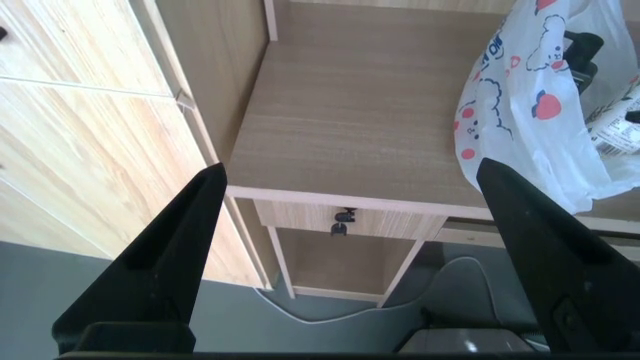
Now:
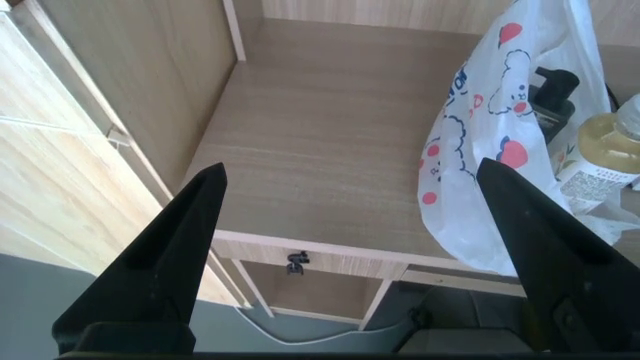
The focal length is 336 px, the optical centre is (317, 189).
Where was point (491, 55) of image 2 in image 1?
[527, 21]
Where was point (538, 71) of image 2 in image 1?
[566, 34]
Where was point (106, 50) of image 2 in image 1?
[180, 17]
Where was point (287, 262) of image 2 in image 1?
[332, 223]
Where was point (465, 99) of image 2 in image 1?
[501, 62]
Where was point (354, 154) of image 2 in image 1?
[391, 121]
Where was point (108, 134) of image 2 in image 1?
[177, 97]
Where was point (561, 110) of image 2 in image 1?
[586, 70]
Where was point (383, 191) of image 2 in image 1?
[422, 153]
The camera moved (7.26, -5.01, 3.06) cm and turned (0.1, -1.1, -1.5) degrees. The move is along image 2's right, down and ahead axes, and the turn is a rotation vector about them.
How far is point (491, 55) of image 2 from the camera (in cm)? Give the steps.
Same point in image 1: (527, 21)
Lens distortion: small
Without the rotation = (527, 21) rotated by (-0.1, 1.1, 1.5) degrees = (540, 25)
Disparity in x = 540 - 491 = 49 px
Pixels from centre = 540 - 317 = 223 px
Depth = (focal length * move right - pixels from centre * move ahead) / disparity = (336 * 7.26 - 223 * 3.06) / 49 = (2439.36 - 682.38) / 49 = 1756.98 / 49 = 35.9 cm
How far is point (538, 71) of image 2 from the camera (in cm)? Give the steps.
Same point in image 1: (566, 34)
Lens distortion: small
Without the rotation = (566, 34) rotated by (-0.1, 1.1, 1.5) degrees = (580, 39)
Disparity in x = 580 - 538 = 42 px
Pixels from centre = 580 - 317 = 263 px
Depth = (focal length * move right - pixels from centre * move ahead) / disparity = (336 * 7.26 - 263 * 3.06) / 42 = (2439.36 - 804.78) / 42 = 1634.58 / 42 = 38.9 cm
